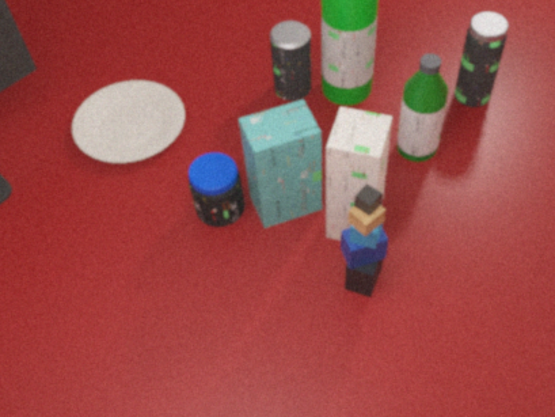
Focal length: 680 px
Given the plate located at (128, 121) and the bottle located at (422, 110), return the one closer to the camera.
the bottle
does the can located at (291, 60) sit further than 20 inches away from the lens
yes
Please give distance of the plate located at (128, 121) from the bottle located at (422, 110). No need to be exact.
about 20 inches
Based on this photo, what's the distance between the can located at (291, 60) and the spot at pixel (12, 72)? No need to be exact.
about 17 inches
Give me the range from the camera to the jar located at (481, 59). No need to be exact.
about 42 inches
Tell me how far into the scene the spot at pixel (234, 212) sits, measured from the camera. No need to be exact.
about 40 inches
Depth of the spot at pixel (12, 72) from the viewer? No need to be exact.
about 43 inches
